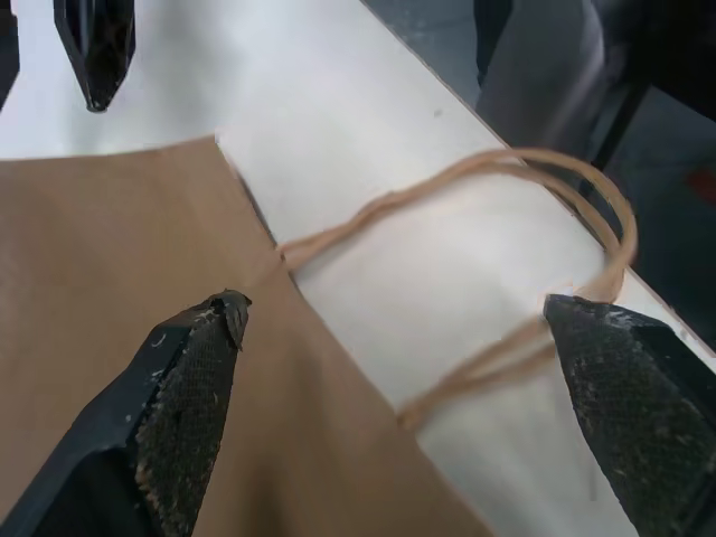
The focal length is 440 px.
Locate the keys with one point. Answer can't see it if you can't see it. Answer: can't see it
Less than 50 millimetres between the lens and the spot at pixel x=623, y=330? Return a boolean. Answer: false
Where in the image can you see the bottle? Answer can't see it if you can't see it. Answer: can't see it
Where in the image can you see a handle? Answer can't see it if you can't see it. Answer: x=506, y=350
